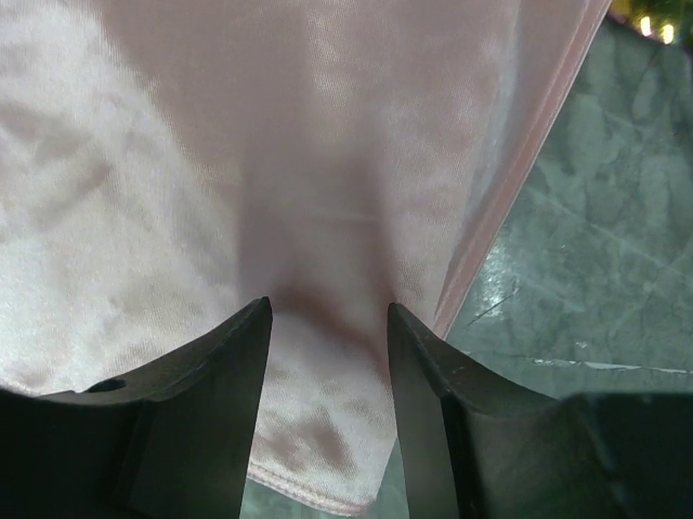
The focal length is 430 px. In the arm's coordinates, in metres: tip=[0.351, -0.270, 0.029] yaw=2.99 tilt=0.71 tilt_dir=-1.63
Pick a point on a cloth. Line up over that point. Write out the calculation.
Cloth: pixel (272, 162)
Spot straight below the gripper: (331, 304)
Error right in the image ≈ -0.022 m
Error up in the image ≈ 0.052 m
Image right, in the arm's axes = (cos(yaw), sin(yaw)) = (cos(2.99), sin(2.99)) = (-0.989, 0.151)
Image up, in the arm's axes = (-sin(yaw), cos(yaw)) = (-0.151, -0.989)
Move = error right × image right + error up × image up = -0.022 × (-0.989, 0.151) + 0.052 × (-0.151, -0.989) = (0.014, -0.055) m
New position = tip + move = (0.351, -0.270) + (0.014, -0.055) = (0.365, -0.325) m
Distance to move = √(0.014² + (-0.055)²) = 0.057 m
Lined up already (within 0.02 m)? 0.057 ≥ 0.02, so no
